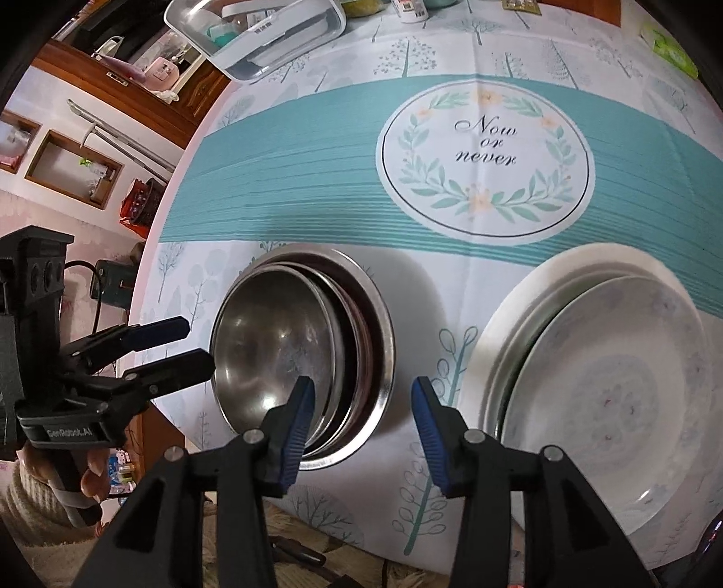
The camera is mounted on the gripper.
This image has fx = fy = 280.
Input: Please compare the spot at (440, 339) and the spot at (154, 313) and say which is nearer to the camera.
[A] the spot at (154, 313) [B] the spot at (440, 339)
Output: B
Input: From the camera, how far is the spot at (521, 220)?
[A] 19.9 inches [B] 34.2 inches [C] 11.5 inches [D] 6.7 inches
Output: D
Input: Any idea how far the spot at (514, 339) is from the spot at (521, 220)?
[A] 7.7 inches [B] 3.5 inches
Output: B
